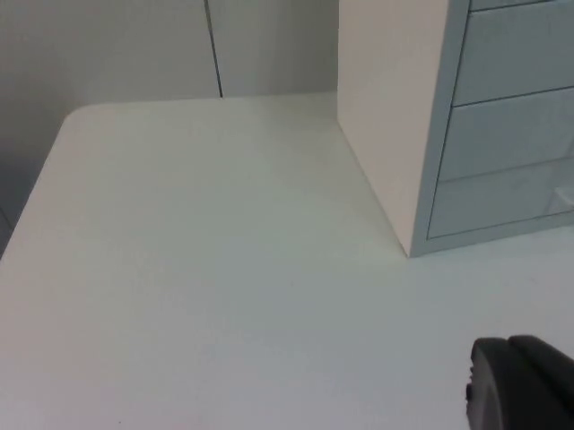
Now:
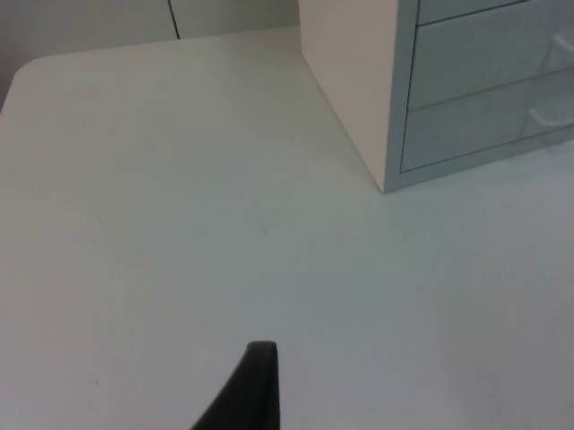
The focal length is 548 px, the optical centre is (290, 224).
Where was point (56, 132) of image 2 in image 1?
[100, 175]
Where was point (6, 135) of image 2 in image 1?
[53, 175]
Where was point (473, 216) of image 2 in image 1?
[497, 287]
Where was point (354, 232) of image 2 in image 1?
[379, 293]
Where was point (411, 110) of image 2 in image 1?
[441, 182]
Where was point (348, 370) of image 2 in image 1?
out of view
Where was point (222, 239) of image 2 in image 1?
[250, 290]
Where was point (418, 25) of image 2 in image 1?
[453, 106]
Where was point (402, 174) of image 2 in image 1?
[429, 240]
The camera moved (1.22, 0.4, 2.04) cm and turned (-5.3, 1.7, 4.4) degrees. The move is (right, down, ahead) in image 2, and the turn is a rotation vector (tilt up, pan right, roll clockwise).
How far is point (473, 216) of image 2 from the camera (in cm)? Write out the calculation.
Same point in image 1: (497, 287)
Lens distortion: small
With the camera's turn undone = (497, 287) rotated by (5.3, -1.7, -4.4) degrees = (480, 221)
Shift in x = 480 − 473 = 7 px, too small to triangulate
Depth ≈ 50.7 cm
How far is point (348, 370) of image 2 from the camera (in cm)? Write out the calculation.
Same point in image 1: out of view, so can't triangulate
Depth ≈ 41.7 cm
